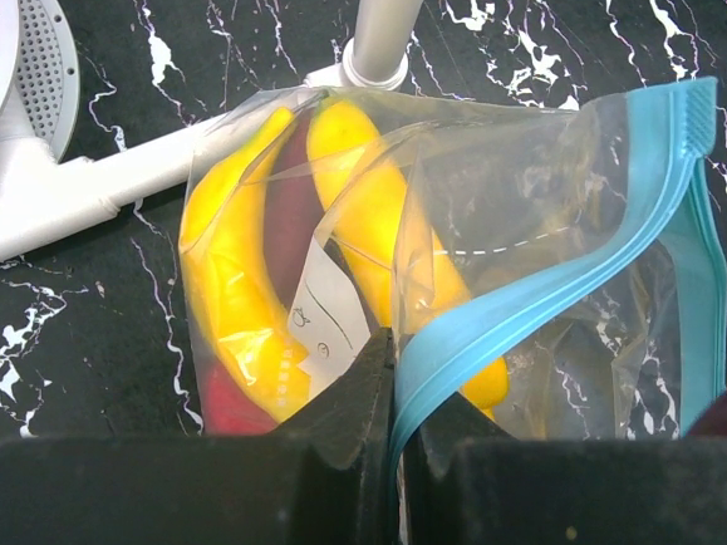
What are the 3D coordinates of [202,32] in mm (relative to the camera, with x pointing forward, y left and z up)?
(321, 92, 138)

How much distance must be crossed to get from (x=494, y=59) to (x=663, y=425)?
257 mm

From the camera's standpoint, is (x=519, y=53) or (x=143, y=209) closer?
(x=143, y=209)

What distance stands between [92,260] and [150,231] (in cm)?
3.4

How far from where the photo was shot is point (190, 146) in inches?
11.39

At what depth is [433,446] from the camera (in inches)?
2.83

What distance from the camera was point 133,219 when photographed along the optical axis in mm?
310

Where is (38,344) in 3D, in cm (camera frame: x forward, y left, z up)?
(30.1, 17.3, -3.9)

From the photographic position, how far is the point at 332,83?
288 millimetres

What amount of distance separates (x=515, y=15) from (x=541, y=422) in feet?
0.847

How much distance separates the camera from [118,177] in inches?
11.19

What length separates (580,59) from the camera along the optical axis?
0.343 meters

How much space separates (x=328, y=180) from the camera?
223mm

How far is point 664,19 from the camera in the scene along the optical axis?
35.2 cm

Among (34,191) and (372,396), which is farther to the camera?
(34,191)

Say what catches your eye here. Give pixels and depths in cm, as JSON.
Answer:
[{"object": "yellow banana", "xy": [221, 275], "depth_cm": 22.0}, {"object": "light-blue zipper strip", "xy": [536, 307], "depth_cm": 10.3}]

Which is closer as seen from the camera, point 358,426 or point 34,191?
point 358,426

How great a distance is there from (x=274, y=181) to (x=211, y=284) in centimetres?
4.9
